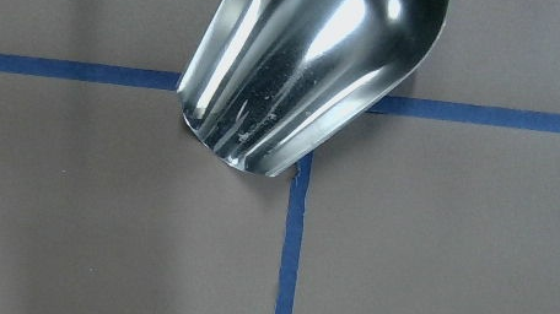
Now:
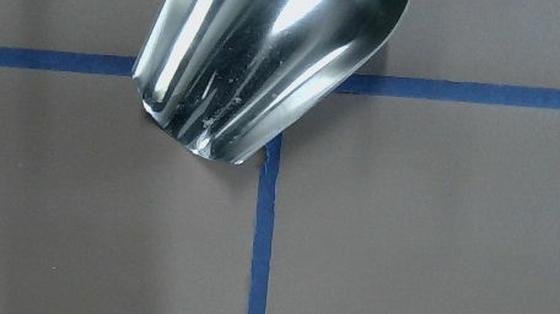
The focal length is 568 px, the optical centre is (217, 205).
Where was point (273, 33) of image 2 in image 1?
[308, 55]
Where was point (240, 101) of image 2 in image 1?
[274, 117]
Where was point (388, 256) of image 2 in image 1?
[411, 270]
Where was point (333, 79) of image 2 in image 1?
[365, 99]
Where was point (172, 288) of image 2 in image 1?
[203, 293]
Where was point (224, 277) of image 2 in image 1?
[252, 284]
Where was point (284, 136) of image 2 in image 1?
[315, 152]
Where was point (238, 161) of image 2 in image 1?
[272, 174]
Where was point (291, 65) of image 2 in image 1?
[326, 85]
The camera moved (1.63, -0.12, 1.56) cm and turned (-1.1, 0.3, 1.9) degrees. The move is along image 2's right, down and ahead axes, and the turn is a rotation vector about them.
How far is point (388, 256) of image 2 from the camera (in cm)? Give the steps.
Same point in image 1: (411, 270)
Lens distortion: small
Corrected for the turn = (411, 270) rotated by (1.1, -0.3, -1.9) degrees = (409, 252)
Parallax in x = 409 − 388 = 21 px
Pixels from centre = 409 − 217 = 192 px
Depth = (focal length × move right − pixels from centre × move ahead) / parallax = (568 × 1.63 − 192 × 1.56) / 21 = (925.84 − 299.52) / 21 = 626.32 / 21 = 29.8 cm
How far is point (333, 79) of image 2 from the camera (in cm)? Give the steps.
Same point in image 1: (365, 99)
Lens distortion: small
Corrected for the turn = (365, 99) rotated by (1.1, -0.3, -1.9) degrees = (359, 83)
Parallax in x = 359 − 333 = 26 px
Pixels from centre = 359 − 217 = 142 px
Depth = (focal length × move right − pixels from centre × move ahead) / parallax = (568 × 1.63 − 142 × 1.56) / 26 = (925.84 − 221.52) / 26 = 704.32 / 26 = 27.1 cm
